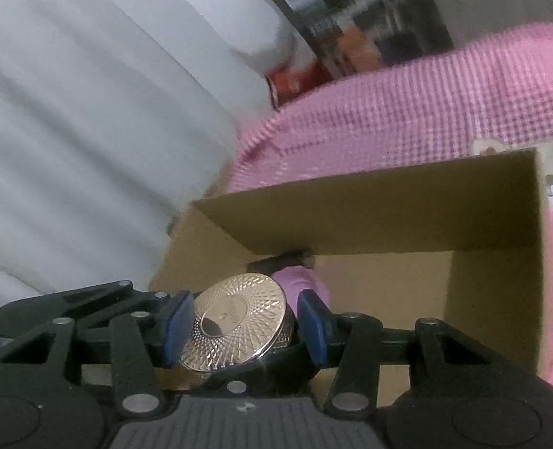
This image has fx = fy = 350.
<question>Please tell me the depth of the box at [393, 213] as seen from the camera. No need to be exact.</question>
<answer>~0.26 m</answer>
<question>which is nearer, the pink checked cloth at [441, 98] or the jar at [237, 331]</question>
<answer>the jar</answer>
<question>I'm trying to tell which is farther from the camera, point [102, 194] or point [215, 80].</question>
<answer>point [215, 80]</answer>
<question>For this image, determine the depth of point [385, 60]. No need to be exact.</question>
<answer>~1.03 m</answer>
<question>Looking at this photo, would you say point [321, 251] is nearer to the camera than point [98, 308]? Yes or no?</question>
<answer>no</answer>
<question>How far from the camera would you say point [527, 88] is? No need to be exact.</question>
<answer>~0.28 m</answer>
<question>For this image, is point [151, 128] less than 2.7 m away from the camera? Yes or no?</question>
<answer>yes</answer>
